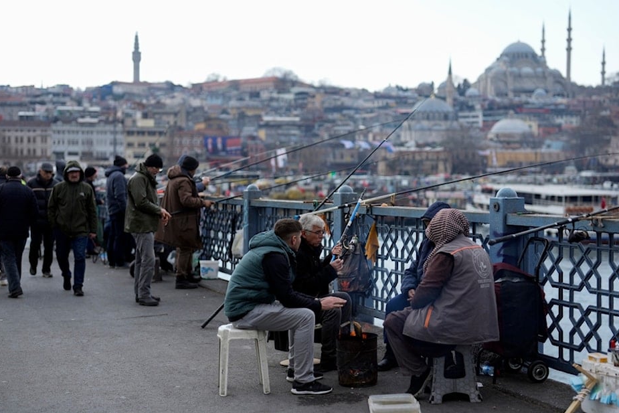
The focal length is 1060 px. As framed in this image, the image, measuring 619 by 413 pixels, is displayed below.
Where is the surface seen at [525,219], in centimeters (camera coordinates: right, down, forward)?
(113, 7, 557)

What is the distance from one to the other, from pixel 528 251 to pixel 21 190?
505cm

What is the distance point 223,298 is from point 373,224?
238 cm

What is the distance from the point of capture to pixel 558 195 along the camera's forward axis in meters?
50.3

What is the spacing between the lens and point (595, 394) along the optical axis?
4.61 meters

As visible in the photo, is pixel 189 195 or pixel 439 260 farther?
pixel 189 195

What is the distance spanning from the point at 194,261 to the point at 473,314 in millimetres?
5491

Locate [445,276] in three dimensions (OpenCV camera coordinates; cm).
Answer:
(65, 33, 505)

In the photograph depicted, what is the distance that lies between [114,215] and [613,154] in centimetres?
596

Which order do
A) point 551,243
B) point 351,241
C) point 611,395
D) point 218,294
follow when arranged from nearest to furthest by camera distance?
point 611,395 < point 551,243 < point 351,241 < point 218,294

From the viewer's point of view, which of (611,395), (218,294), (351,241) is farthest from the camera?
(218,294)

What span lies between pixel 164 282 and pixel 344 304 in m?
4.54

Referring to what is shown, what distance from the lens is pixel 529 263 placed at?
5.65m

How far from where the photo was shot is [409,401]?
4574 mm

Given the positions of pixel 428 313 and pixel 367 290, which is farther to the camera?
pixel 367 290

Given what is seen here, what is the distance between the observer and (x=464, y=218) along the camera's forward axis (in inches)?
206

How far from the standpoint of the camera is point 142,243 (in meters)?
8.49

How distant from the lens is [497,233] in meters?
5.79

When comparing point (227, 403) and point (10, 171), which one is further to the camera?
point (10, 171)

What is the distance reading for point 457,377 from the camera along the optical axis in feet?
17.0

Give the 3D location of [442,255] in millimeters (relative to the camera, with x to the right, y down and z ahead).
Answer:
(634, 233, 5064)

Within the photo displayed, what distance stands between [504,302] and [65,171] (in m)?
5.05

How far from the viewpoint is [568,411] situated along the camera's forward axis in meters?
4.61
